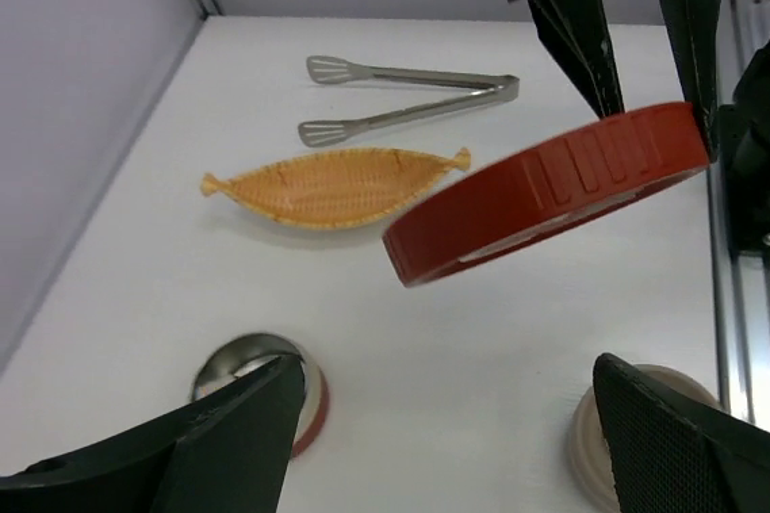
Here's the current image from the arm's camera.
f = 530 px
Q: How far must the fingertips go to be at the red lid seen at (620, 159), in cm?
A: 7.4 cm.
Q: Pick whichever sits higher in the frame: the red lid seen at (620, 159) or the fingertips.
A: The red lid seen at (620, 159).
